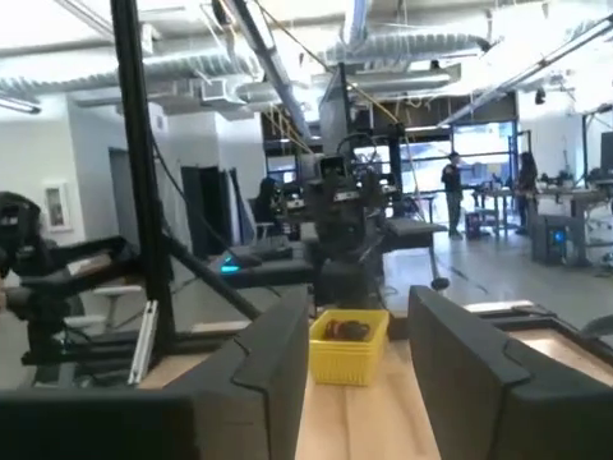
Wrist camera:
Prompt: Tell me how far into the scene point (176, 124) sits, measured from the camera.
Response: 210 inches

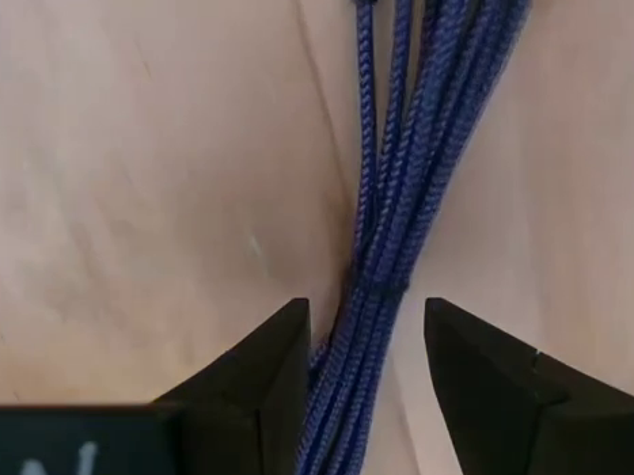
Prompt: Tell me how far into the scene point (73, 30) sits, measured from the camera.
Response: 4 inches

